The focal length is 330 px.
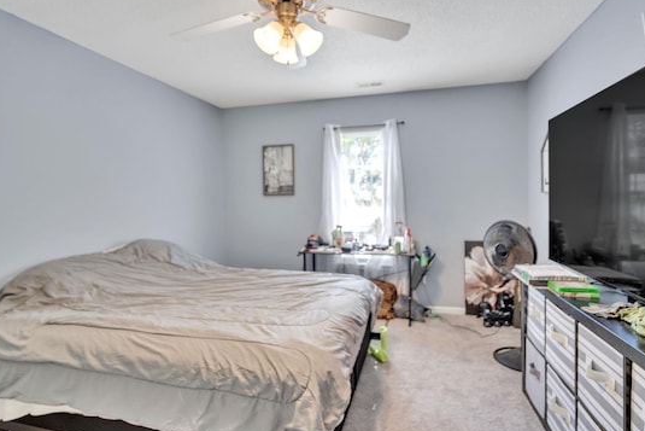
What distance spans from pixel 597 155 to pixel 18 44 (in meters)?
3.40

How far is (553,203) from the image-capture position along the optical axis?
1.98 m

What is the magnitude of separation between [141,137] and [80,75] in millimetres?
664

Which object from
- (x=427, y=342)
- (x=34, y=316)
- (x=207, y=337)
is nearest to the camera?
(x=207, y=337)

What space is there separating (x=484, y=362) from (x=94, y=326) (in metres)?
2.56

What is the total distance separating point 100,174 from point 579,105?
3.29m

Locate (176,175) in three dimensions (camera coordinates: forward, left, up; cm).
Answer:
(350, 152, 42)

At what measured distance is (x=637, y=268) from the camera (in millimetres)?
1263

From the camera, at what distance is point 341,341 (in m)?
1.58

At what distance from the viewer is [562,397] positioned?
1.54m

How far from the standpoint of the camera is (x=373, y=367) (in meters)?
2.51

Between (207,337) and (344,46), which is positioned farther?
(344,46)

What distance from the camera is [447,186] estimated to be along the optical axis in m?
3.53

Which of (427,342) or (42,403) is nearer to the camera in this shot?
(42,403)

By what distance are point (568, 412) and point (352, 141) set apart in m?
3.02

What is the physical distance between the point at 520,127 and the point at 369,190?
66.5 inches

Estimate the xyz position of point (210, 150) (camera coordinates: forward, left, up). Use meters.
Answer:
(4.04, 1.36, 0.80)

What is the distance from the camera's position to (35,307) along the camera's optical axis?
2.00 meters

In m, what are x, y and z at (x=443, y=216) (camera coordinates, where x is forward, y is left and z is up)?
(3.56, -1.32, -0.01)

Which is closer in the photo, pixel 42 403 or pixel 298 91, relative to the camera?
pixel 42 403

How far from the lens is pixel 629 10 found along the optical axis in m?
1.63

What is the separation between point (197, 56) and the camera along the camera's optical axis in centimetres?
266

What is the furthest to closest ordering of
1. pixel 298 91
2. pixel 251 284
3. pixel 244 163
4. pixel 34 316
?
pixel 244 163
pixel 298 91
pixel 251 284
pixel 34 316
